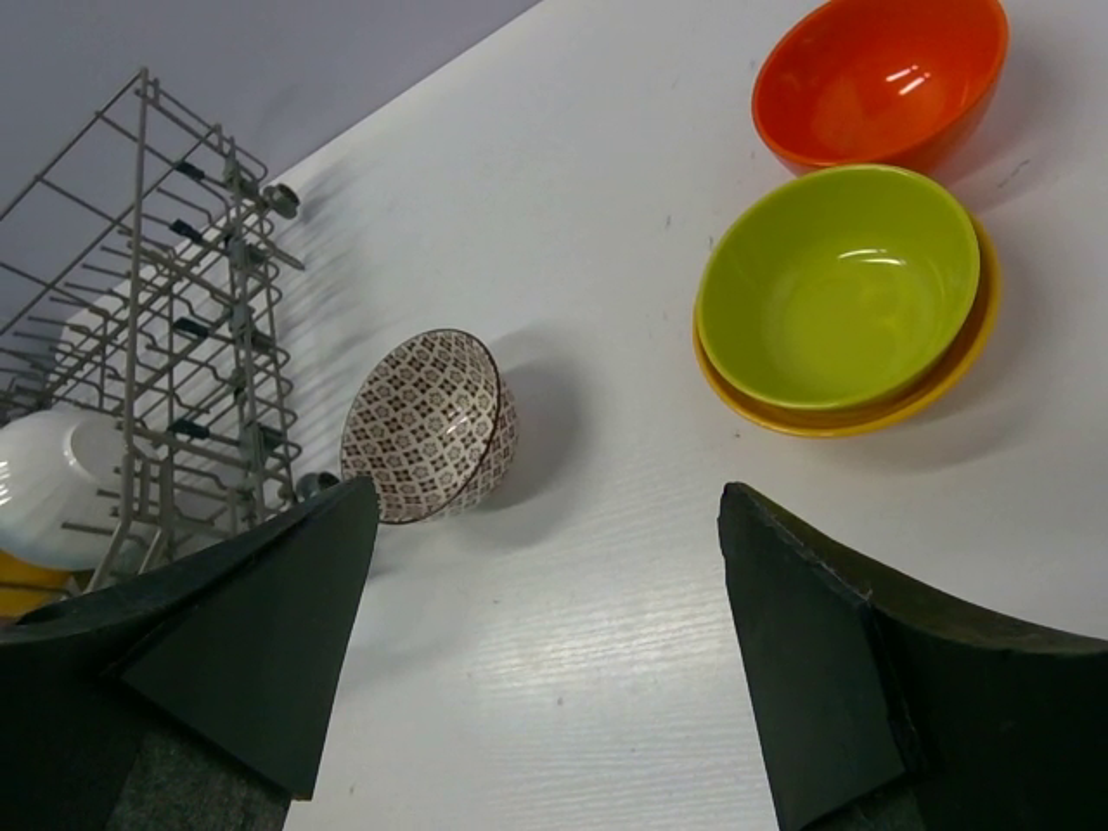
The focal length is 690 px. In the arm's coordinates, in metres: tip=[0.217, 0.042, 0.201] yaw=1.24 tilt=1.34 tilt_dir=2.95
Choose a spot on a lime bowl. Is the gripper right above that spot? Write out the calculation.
Lime bowl: at (840, 286)
Going straight down, the gripper lands at: (792, 613)
Gap right in the image: about 0.047 m
Gap up in the image: about 0.144 m
Image right, in the arm's axes = (cos(yaw), sin(yaw)) = (cos(1.24), sin(1.24)) = (0.325, 0.946)
Image up, in the arm's axes = (-sin(yaw), cos(yaw)) = (-0.946, 0.325)
Move = gap right * image right + gap up * image up = 0.047 * (0.325, 0.946) + 0.144 * (-0.946, 0.325) = (-0.121, 0.091) m
Target = tip + move = (0.217, 0.042) + (-0.121, 0.091) = (0.096, 0.133) m
Length of the move = sqrt((-0.121)^2 + 0.091^2) = 0.151 m
Lined up (within 0.02 m)? 0.151 >= 0.02, so no
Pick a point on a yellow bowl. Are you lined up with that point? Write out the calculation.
Yellow bowl: at (875, 416)
Going straight down, the gripper lands at: (792, 613)
Gap right in the image: about 0.054 m
Gap up in the image: about 0.064 m
Image right, in the arm's axes = (cos(yaw), sin(yaw)) = (cos(1.24), sin(1.24)) = (0.325, 0.946)
Image up, in the arm's axes = (-sin(yaw), cos(yaw)) = (-0.946, 0.325)
Move = gap right * image right + gap up * image up = 0.054 * (0.325, 0.946) + 0.064 * (-0.946, 0.325) = (-0.043, 0.072) m
Target = tip + move = (0.217, 0.042) + (-0.043, 0.072) = (0.174, 0.114) m
Length of the move = sqrt((-0.043)^2 + 0.072^2) = 0.084 m
Lined up (within 0.02 m)? 0.084 >= 0.02, so no
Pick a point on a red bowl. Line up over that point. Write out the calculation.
Red bowl: at (887, 82)
Going straight down, the gripper lands at: (792, 613)
Gap right in the image: about 0.089 m
Gap up in the image: about 0.253 m
Image right, in the arm's axes = (cos(yaw), sin(yaw)) = (cos(1.24), sin(1.24)) = (0.325, 0.946)
Image up, in the arm's axes = (-sin(yaw), cos(yaw)) = (-0.946, 0.325)
Move = gap right * image right + gap up * image up = 0.089 * (0.325, 0.946) + 0.253 * (-0.946, 0.325) = (-0.210, 0.166) m
Target = tip + move = (0.217, 0.042) + (-0.210, 0.166) = (0.007, 0.208) m
Length of the move = sqrt((-0.210)^2 + 0.166^2) = 0.268 m
Lined up to begin with (within 0.02 m)? 0.268 >= 0.02, so no
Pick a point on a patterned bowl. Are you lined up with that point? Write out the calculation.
Patterned bowl: at (428, 428)
Going straight down, the gripper lands at: (792, 613)
Gap right in the image: about -0.195 m
Gap up in the image: about 0.119 m
Image right, in the arm's axes = (cos(yaw), sin(yaw)) = (cos(1.24), sin(1.24)) = (0.325, 0.946)
Image up, in the arm's axes = (-sin(yaw), cos(yaw)) = (-0.946, 0.325)
Move = gap right * image right + gap up * image up = -0.195 * (0.325, 0.946) + 0.119 * (-0.946, 0.325) = (-0.176, -0.146) m
Target = tip + move = (0.217, 0.042) + (-0.176, -0.146) = (0.041, -0.104) m
Length of the move = sqrt((-0.176)^2 + (-0.146)^2) = 0.229 m
Lined up (within 0.02 m)? 0.229 >= 0.02, so no
